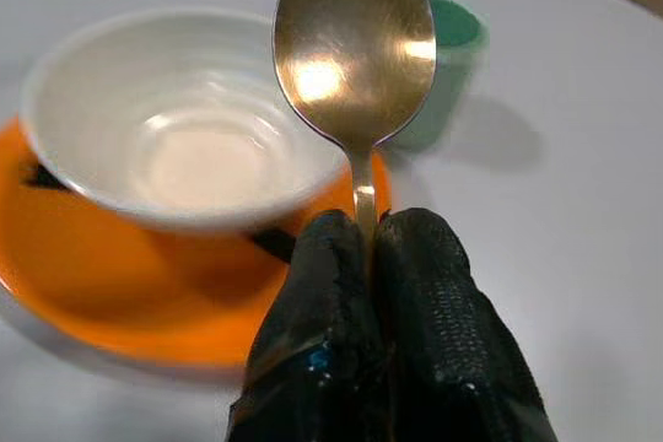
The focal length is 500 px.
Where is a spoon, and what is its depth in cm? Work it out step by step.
Location: (352, 27)
Opposite edges: (300, 116), (435, 53)
Span in pixels = sqrt((435 - 300)^2 + (116 - 53)^2) = 149 px
Actual span ≈ 3.7 cm
Depth = focal length * actual span / span in pixels = 500 * 3.7 / 149 = 12.4 cm
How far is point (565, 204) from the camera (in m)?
0.328
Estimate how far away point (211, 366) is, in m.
0.211
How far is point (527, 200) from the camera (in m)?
0.326
